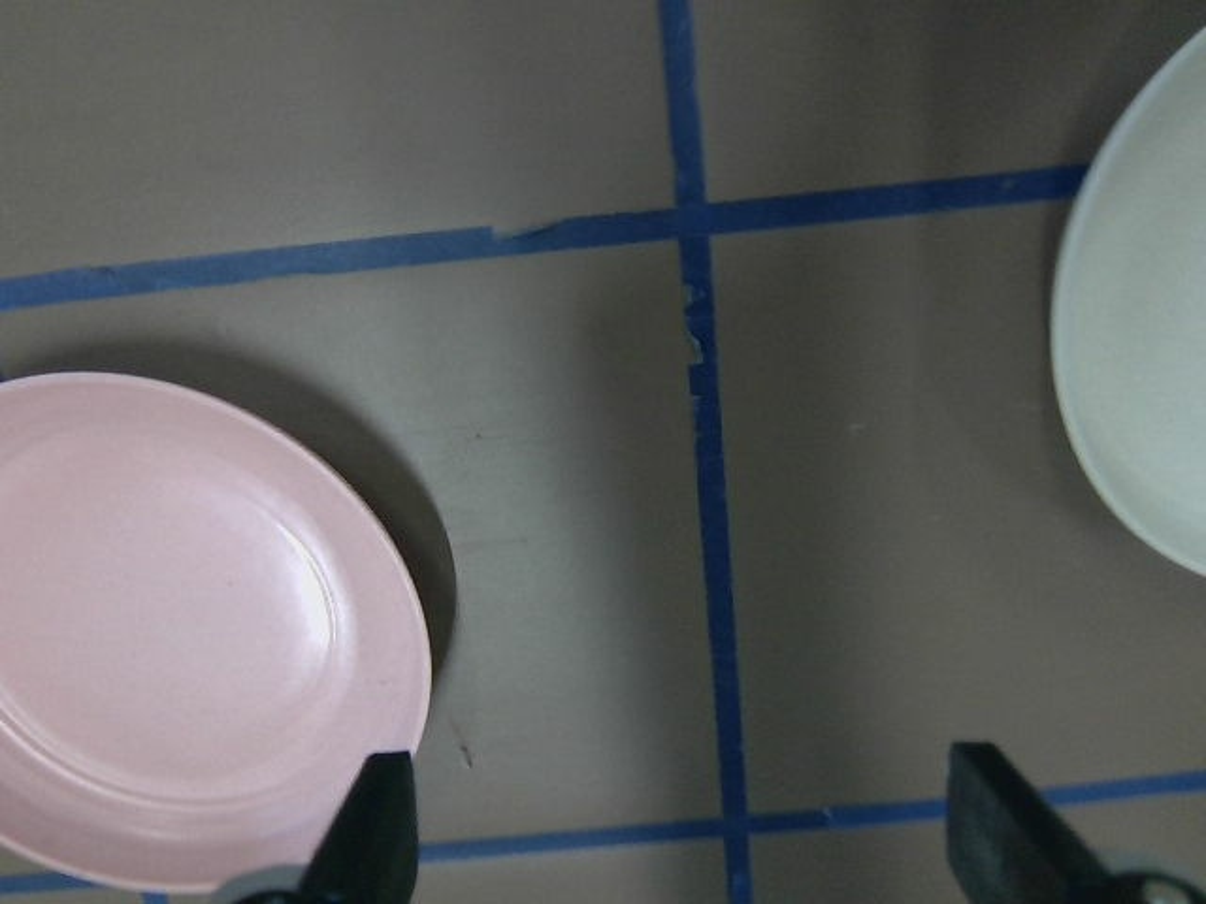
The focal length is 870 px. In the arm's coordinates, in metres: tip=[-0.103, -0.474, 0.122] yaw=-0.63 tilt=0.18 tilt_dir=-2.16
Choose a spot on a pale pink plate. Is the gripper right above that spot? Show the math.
Pale pink plate: pixel (215, 635)
Going straight down, the gripper lands at: (641, 491)
Error right in the image ≈ -0.157 m
Error up in the image ≈ -0.050 m
Image right, in the arm's axes = (cos(yaw), sin(yaw)) = (cos(-0.63), sin(-0.63)) = (0.808, -0.589)
Image up, in the arm's axes = (-sin(yaw), cos(yaw)) = (0.589, 0.808)
Move = error right × image right + error up × image up = -0.157 × (0.808, -0.589) + (-0.050) × (0.589, 0.808) = (-0.156, 0.052) m
Goal = tip + move = (-0.103, -0.474) + (-0.156, 0.052) = (-0.259, -0.422) m
Length of the move = √((-0.156)² + 0.052²) = 0.164 m
Lined up (within 0.02 m)? 0.164 ≥ 0.02, so no
